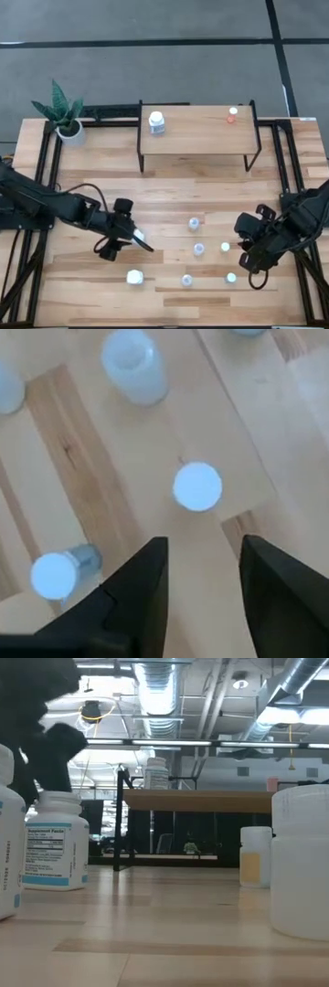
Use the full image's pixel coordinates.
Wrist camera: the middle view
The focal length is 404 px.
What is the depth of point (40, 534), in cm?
29.2
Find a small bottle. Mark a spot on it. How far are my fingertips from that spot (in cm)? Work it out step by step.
Where the fingertips would meet: at (205, 557), depth ≈ 10.9 cm
Small bottle: at (197, 488), depth ≈ 21.7 cm
Ahead = object depth - fingertip depth = 21.7 - 10.9 = 10.8 cm
Right of the fingertips ≈ 0.7 cm
Down from the fingertips ≈ -1.9 cm
Total distance = √(ahead² + right² + down²) = √(10.8² + 0.7² + (-1.9)²) = 11.0 cm
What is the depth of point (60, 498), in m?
0.29
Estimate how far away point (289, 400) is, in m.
0.28
